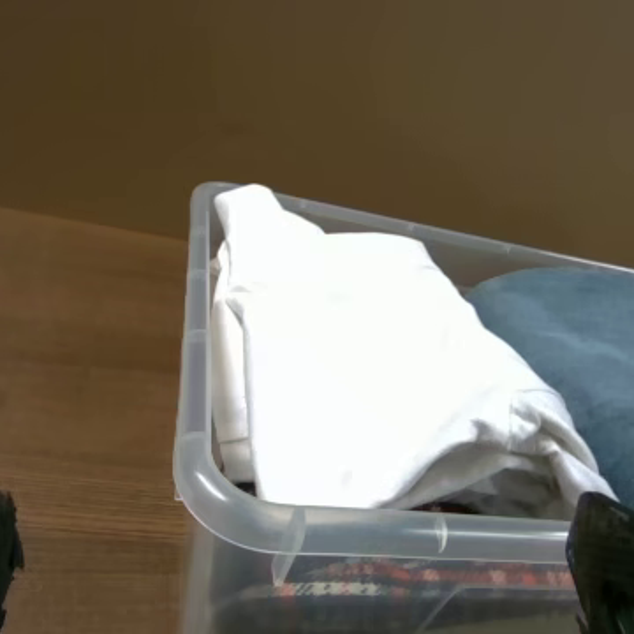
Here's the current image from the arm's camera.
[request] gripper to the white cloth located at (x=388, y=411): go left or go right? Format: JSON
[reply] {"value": "right"}
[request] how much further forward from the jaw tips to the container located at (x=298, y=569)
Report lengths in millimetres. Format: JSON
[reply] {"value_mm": 48}
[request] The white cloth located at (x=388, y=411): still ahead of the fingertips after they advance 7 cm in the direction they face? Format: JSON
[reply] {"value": true}
